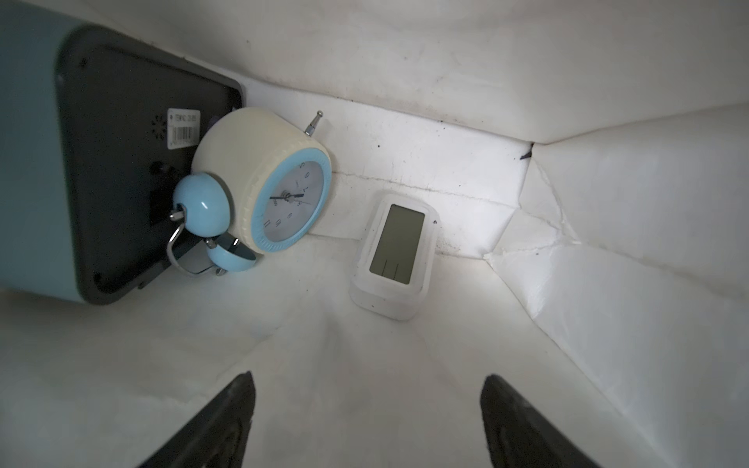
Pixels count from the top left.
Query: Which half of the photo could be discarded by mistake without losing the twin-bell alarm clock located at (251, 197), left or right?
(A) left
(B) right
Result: B
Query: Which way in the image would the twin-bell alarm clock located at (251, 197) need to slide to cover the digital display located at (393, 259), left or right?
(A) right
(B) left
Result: A
